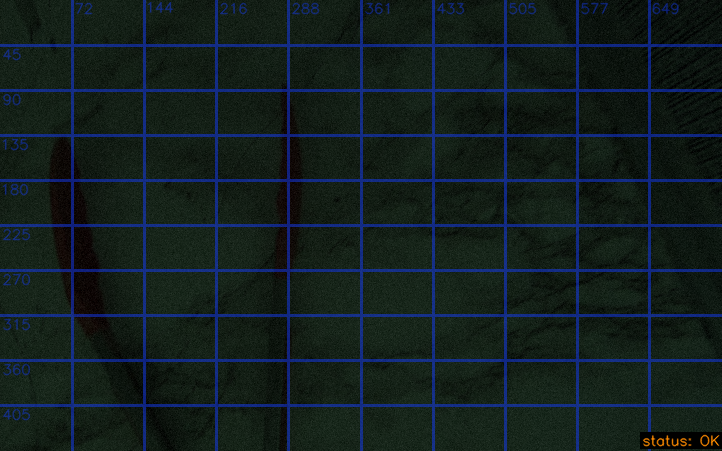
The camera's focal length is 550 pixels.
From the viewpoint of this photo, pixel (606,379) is 30.4 cm away.
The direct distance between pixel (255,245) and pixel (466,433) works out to 13.4 cm.
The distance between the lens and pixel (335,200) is 29.6 cm.
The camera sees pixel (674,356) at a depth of 31.1 cm.
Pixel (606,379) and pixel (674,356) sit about 3.6 cm from each other.
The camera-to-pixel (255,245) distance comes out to 28.6 cm.
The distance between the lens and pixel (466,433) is 28.9 cm.
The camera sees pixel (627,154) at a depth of 33.0 cm.
